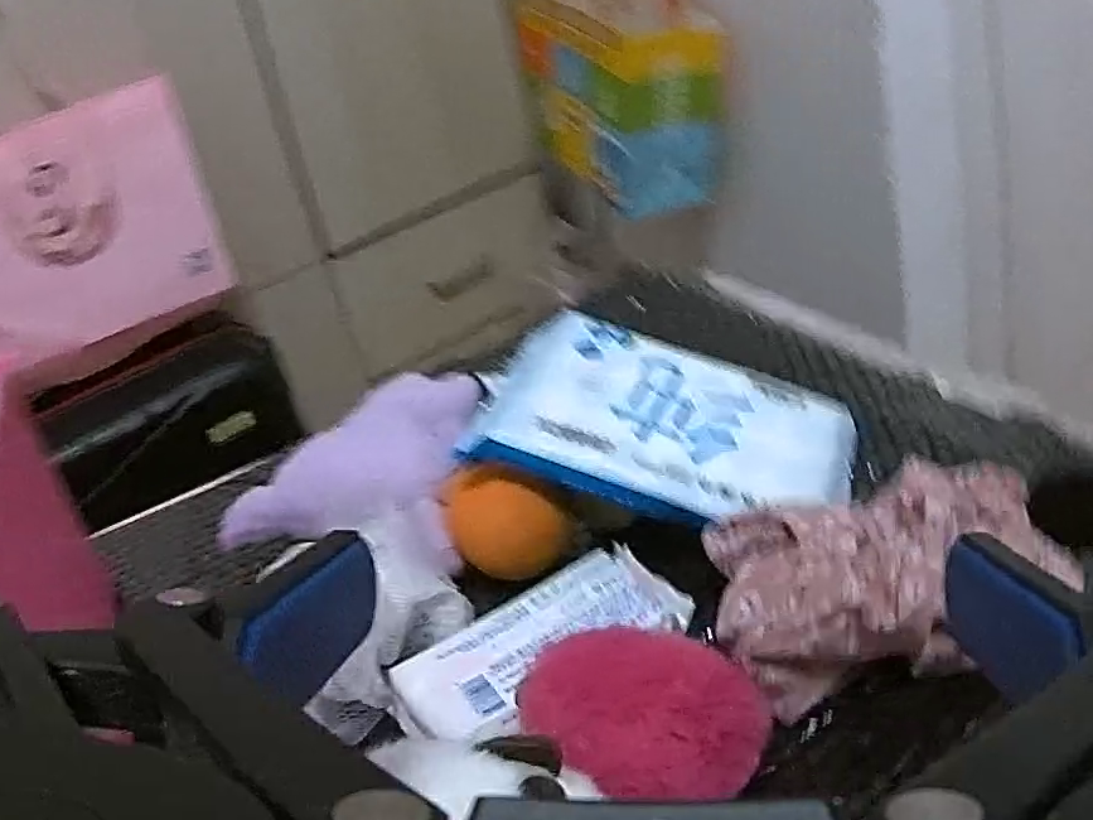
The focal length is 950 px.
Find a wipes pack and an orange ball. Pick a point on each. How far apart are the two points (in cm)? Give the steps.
Wipes pack: pixel (608, 411), depth ≈ 31.3 cm
Orange ball: pixel (509, 525), depth ≈ 31.1 cm
Offset in the image plane ≈ 5.1 cm
Depth offset = 31.3 − 31.1 = 0.2 cm
Total distance = √(offset in the image plane² + depth offset²) = √(5.1² + 0.2²) = 5.1 cm
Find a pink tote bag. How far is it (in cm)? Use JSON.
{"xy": [68, 235], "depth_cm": 84.2}
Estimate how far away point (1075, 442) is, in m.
0.329
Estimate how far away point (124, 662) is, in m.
0.085
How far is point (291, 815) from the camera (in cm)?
6.0
